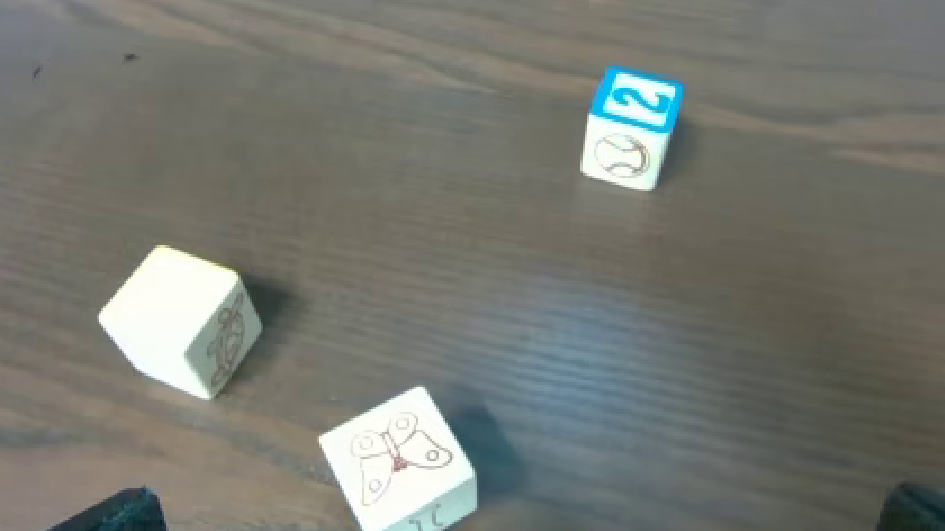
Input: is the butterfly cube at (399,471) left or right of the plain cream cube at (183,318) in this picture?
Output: right
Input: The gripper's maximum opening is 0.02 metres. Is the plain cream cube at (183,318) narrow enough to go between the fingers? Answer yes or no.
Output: no
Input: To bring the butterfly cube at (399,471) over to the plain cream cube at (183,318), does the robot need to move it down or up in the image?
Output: up
